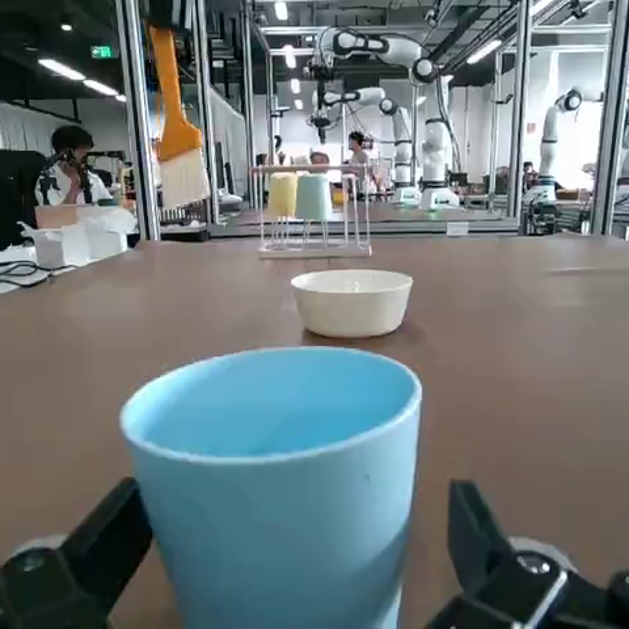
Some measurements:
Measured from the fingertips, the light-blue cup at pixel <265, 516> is 2 in away.
